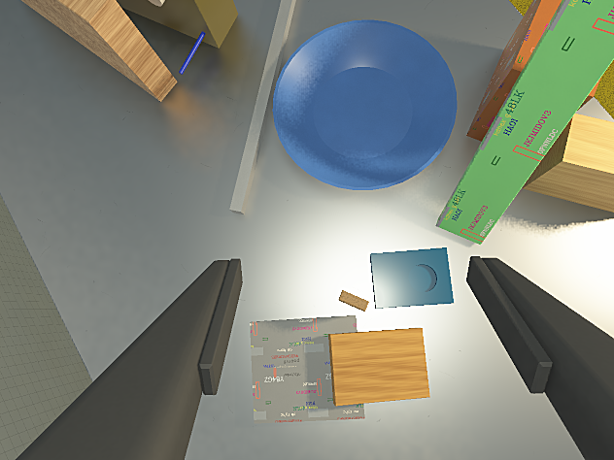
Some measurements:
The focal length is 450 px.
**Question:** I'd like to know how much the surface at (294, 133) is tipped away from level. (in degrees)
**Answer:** 35

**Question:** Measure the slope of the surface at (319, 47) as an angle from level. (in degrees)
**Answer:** 35

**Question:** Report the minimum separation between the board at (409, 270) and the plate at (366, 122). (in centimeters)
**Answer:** 5.6

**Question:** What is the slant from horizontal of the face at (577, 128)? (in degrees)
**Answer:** 0

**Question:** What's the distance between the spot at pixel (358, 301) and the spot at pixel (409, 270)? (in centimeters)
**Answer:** 7.1

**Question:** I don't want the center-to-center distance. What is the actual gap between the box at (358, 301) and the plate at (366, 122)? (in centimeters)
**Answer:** 8.9

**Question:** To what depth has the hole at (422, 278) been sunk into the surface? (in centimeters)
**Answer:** 0.4

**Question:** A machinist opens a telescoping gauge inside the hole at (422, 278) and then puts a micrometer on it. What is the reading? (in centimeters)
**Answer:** 2.4

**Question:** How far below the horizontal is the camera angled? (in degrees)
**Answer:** 79

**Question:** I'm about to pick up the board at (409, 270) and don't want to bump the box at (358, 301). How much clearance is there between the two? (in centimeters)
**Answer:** 0.7

